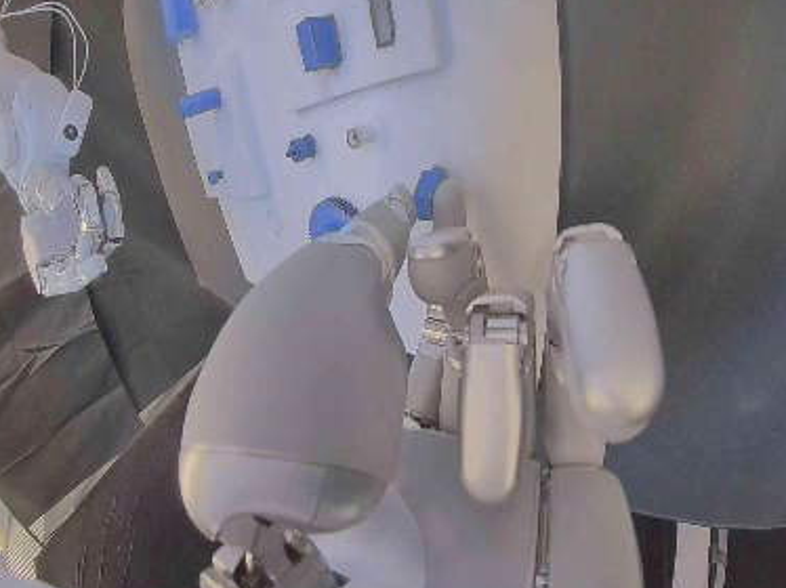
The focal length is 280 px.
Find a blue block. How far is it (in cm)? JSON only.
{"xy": [316, 43], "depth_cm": 12.7}
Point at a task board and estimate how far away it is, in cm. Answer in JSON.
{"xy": [412, 30], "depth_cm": 11.3}
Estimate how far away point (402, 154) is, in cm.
15.5
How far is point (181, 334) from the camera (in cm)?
105.8
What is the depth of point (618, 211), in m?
0.106
